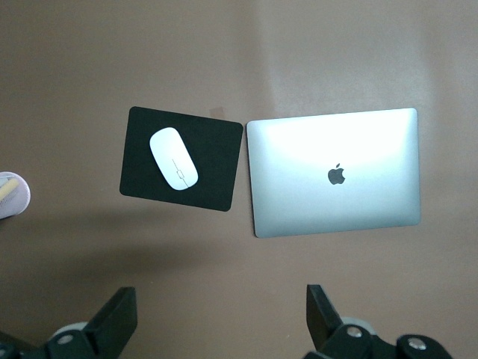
1. What length does the white mouse have in centimetres? Just the number.
11.0
2. What's the grasp width for the white mouse in centimetres? Just the number.
5.6
